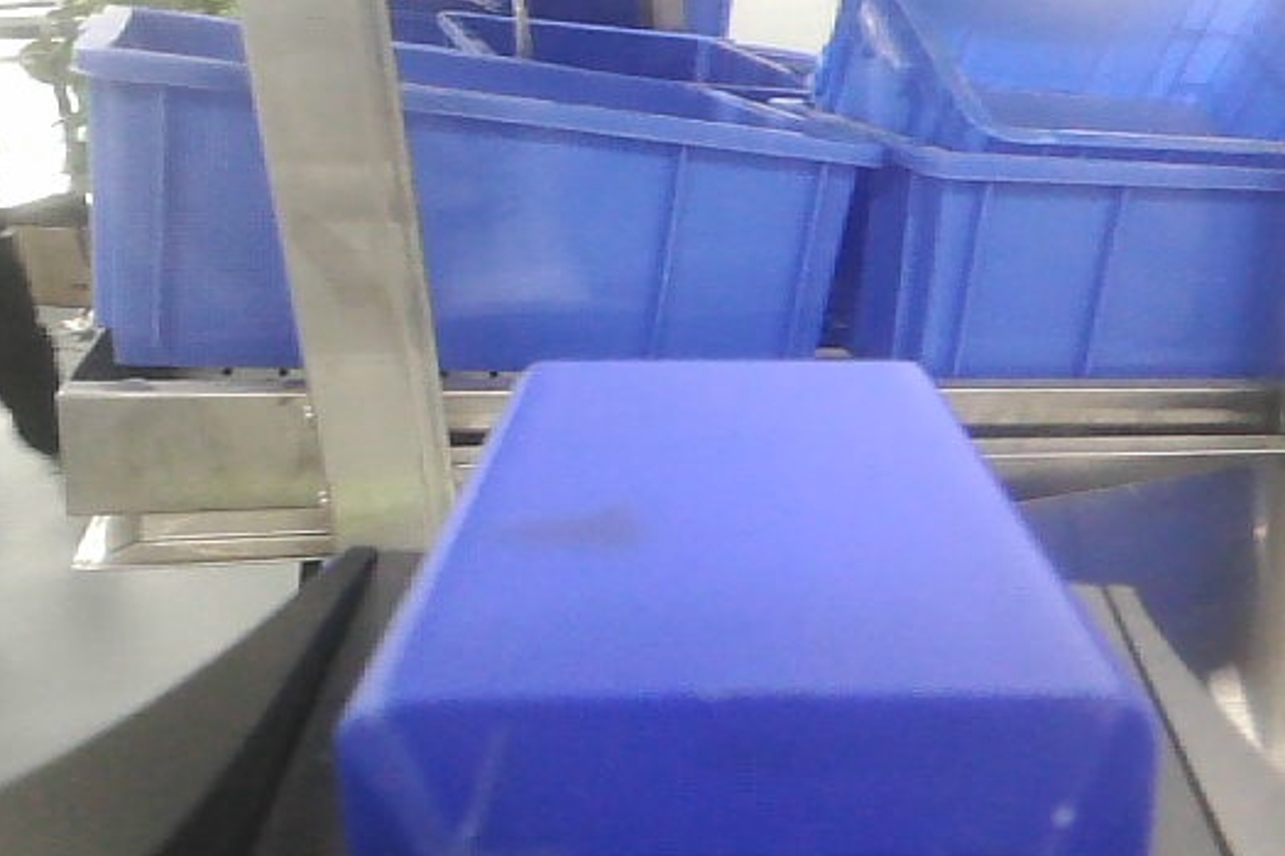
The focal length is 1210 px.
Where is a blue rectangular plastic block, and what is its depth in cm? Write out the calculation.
Pixel: (752, 693)
Opposite edges: (356, 697), (1141, 697)
Size in the image = 1141 - 356 = 785 px
True size ≈ 4.4 cm
Distance from the camera = focal length * true size / size in the image = 1210 * 4.4 / 785 = 6.8 cm
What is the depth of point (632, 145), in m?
0.717
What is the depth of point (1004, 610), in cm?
7.6
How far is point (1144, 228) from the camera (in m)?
0.787
